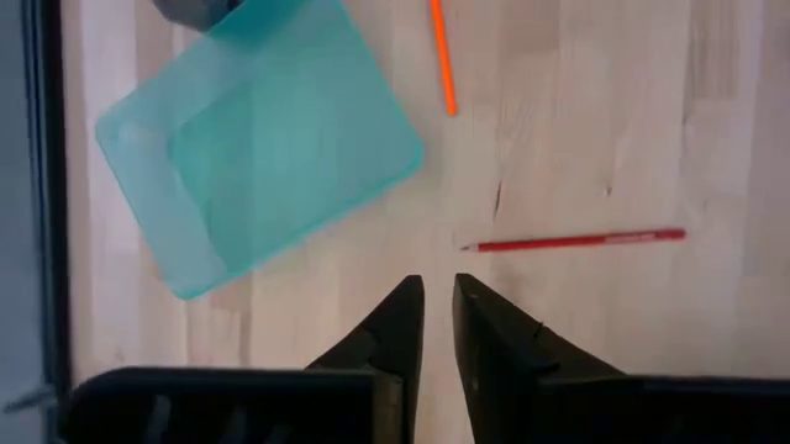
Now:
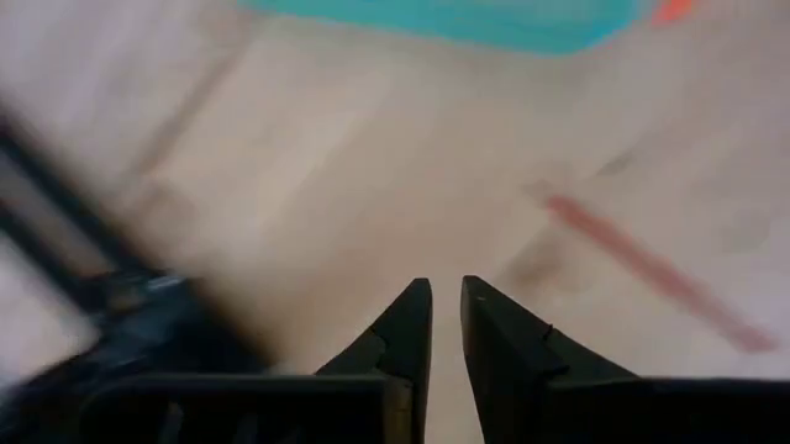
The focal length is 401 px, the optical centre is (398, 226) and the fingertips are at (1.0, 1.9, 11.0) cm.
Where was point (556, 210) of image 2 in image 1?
[490, 249]
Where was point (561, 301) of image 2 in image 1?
[541, 303]
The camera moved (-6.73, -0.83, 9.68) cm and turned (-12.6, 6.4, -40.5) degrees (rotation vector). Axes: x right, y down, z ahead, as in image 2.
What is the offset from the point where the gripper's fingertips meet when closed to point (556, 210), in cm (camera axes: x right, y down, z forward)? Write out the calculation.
In image 1: (490, 249)
Lens distortion: small
Corrected for the turn = (490, 249) rotated by (12.6, -6.4, 40.5) degrees = (441, 206)
Shift in x = 441 − 556 = -115 px
Pixels from centre = 441 − 398 = 43 px
Depth = (focal length × move right − pixels from centre × move ahead) ÷ shift = (401 × (-6.73) − 43 × 9.68) ÷ (-115) = (-2698.73 − 416.24) ÷ (-115) = -3114.97 ÷ (-115) = 27.1 cm
Right of the camera = (x − centre x) × depth ÷ focal length = (556 − 398) × 27.1 ÷ 401 = 10.7 cm
Down from the camera = (y − centre y) × depth ÷ focal length = (210 − 226) × 27.1 ÷ 401 = -1.1 cm
Offset = (right, down, depth) − fingertips = (10.7, -1.1, 27.1) − (1.0, 1.9, 11.0) = (9.7, -3.0, 16.1) cm
Would the fingertips close on that exact spot? no
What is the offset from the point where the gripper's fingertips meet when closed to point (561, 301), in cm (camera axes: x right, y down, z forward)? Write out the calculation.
In image 1: (541, 303)
Lens distortion: small
Corrected for the turn = (541, 303) rotated by (12.6, -6.4, 40.5) degrees = (442, 275)
Shift in x = 442 − 561 = -119 px
Pixels from centre = 442 − 398 = 44 px
Depth = (focal length × move right − pixels from centre × move ahead) ÷ shift = (401 × (-6.73) − 44 × 9.68) ÷ (-119) = (-2698.73 − 425.92) ÷ (-119) = -3124.65 ÷ (-119) = 26.3 cm
Right of the camera = (x − centre x) × depth ÷ focal length = (561 − 398) × 26.3 ÷ 401 = 10.7 cm
Down from the camera = (y − centre y) × depth ÷ focal length = (301 − 226) × 26.3 ÷ 401 = 4.9 cm
Offset = (right, down, depth) − fingertips = (10.7, 4.9, 26.3) − (1.0, 1.9, 11.0) = (9.7, 3.0, 15.3) cm
Would the fingertips close on that exact spot? no
